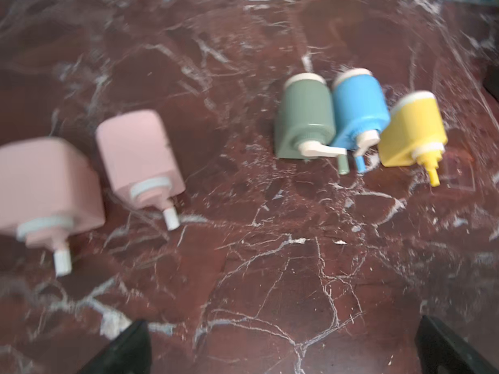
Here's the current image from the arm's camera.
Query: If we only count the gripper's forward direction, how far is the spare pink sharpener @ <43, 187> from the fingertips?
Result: Roughly 12.6 cm.
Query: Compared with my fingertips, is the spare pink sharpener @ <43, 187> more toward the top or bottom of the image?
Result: Top.
